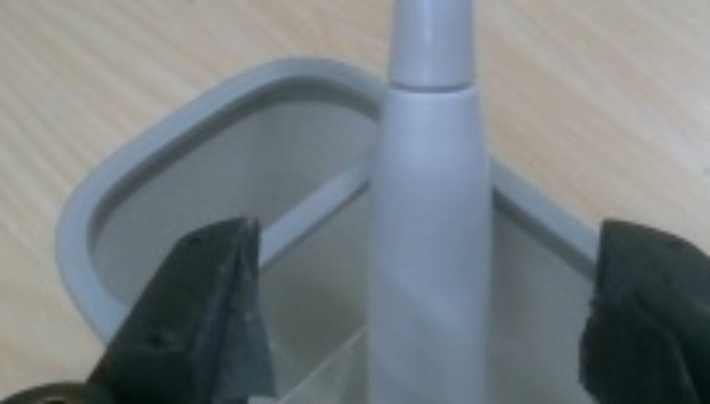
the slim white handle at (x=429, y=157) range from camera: 13 centimetres.
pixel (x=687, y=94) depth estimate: 31 centimetres.
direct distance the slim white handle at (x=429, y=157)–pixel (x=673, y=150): 20 centimetres.
